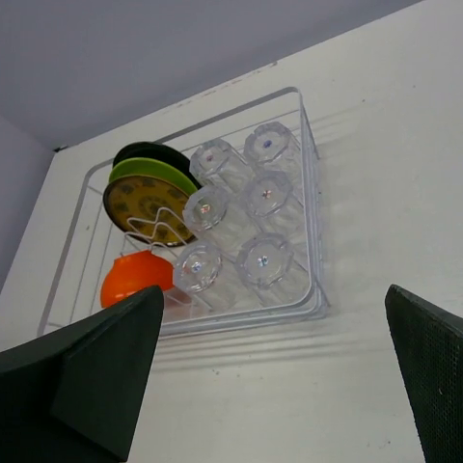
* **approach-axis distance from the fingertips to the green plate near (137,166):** 339 millimeters
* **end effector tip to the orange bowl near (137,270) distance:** 388 millimeters
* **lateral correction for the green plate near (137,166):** left by 194 millimeters
